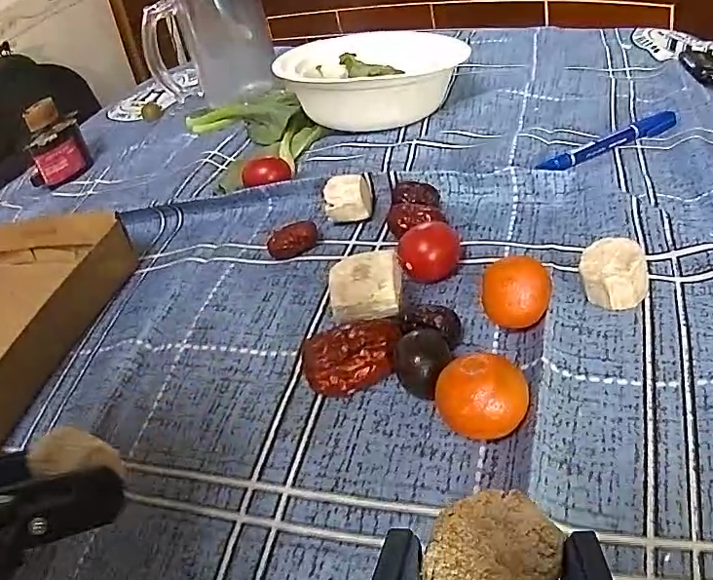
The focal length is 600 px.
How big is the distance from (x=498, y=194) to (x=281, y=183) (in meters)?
0.136

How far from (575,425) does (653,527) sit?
51mm

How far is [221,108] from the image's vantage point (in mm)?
552

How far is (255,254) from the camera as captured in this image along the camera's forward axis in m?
0.354

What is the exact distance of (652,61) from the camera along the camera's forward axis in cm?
47.3

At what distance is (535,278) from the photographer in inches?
9.49

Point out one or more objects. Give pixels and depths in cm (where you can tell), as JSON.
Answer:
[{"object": "white bowl", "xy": [372, 81], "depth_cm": 39.7}, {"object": "blue pen", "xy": [606, 139], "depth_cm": 36.5}, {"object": "clear jug", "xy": [216, 30]}, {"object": "dark round fruit", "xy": [423, 362], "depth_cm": 22.8}, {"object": "red tomato", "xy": [430, 250], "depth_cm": 28.3}, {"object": "large wrinkled red date", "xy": [353, 357], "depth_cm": 24.0}]

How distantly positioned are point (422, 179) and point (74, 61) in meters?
1.621

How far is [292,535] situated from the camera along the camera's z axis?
0.201 metres

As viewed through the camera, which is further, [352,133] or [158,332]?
[352,133]

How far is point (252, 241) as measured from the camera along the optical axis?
0.367 meters

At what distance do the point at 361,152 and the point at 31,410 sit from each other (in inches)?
10.86

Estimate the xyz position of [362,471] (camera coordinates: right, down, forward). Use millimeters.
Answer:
(1, 67, 216)

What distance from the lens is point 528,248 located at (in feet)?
0.974

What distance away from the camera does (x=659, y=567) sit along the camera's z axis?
15.4 centimetres

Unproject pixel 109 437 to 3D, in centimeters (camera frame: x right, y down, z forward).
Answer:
(-12.1, 6.4, 26.4)

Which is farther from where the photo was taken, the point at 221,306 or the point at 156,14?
the point at 156,14

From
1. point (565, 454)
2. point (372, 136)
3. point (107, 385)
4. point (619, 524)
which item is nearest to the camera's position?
point (619, 524)
